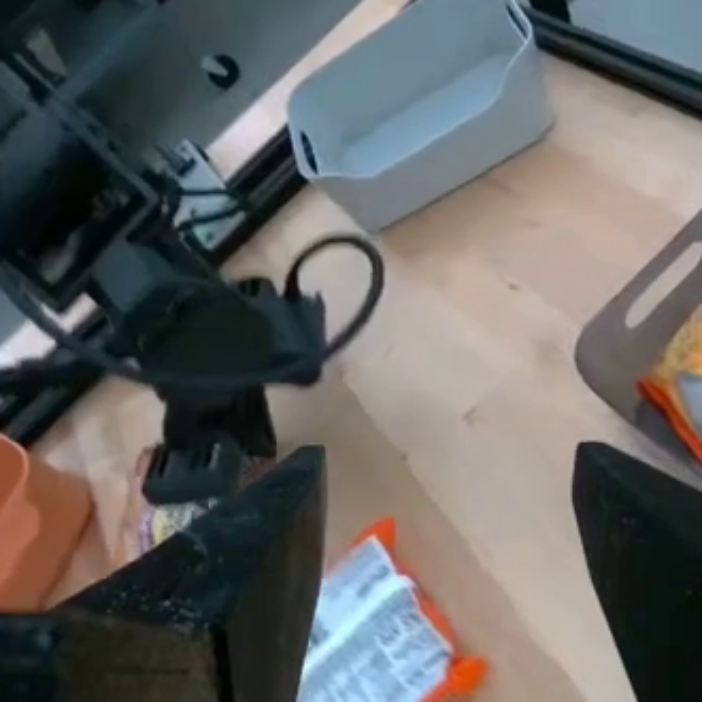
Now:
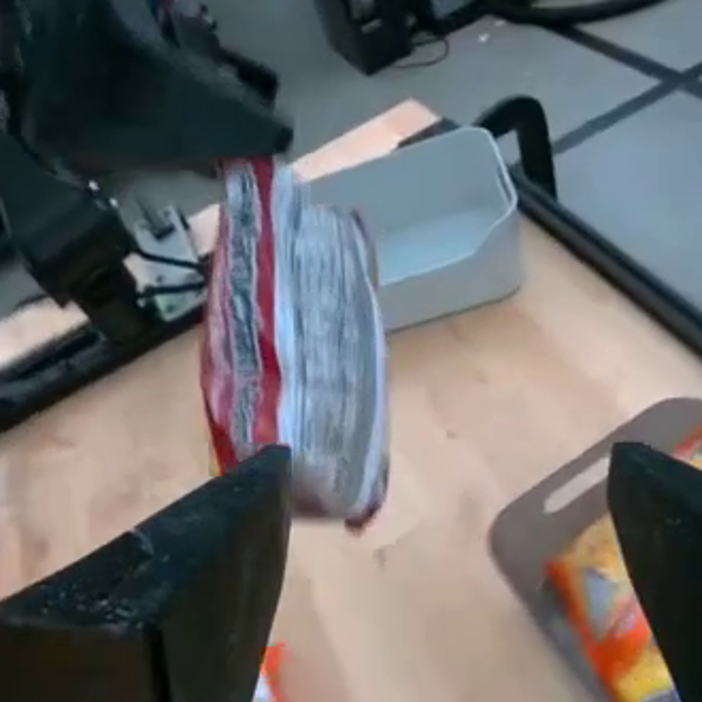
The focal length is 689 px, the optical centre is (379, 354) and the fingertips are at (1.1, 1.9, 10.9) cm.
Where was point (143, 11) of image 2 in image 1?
out of view
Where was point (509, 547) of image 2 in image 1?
[596, 369]
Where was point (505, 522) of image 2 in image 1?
[586, 345]
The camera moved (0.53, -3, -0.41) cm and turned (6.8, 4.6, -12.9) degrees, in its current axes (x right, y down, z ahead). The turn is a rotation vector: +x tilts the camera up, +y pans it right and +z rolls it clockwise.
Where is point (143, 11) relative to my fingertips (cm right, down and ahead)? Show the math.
In image 1: out of view, so can't triangulate
Depth ≈ 22.8 cm
Right of the camera ≈ -7.9 cm
Down from the camera ≈ -11.5 cm
From the fingertips = (right, down, depth) − fingertips = (-7.9, -11.5, 22.8) − (1.1, 1.9, 10.9) = (-9.0, -13.4, 11.9) cm
Between the fingers? no
